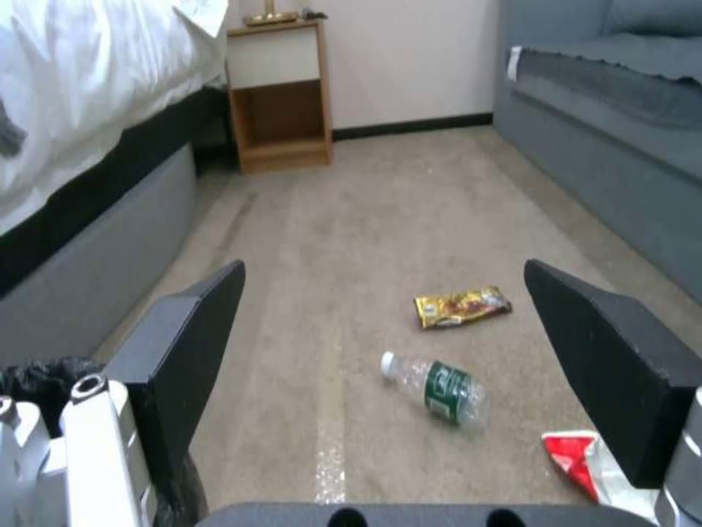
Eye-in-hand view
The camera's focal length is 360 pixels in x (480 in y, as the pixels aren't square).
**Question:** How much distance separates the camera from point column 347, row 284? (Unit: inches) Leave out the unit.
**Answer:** 34.1

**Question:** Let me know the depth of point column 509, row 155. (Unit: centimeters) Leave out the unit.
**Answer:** 144.1

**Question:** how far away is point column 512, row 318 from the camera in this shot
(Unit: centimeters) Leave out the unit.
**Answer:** 71.7

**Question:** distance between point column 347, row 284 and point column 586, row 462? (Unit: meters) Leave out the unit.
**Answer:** 0.541

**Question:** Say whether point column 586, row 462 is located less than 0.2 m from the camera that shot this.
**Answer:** No

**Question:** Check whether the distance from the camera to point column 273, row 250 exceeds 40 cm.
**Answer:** Yes

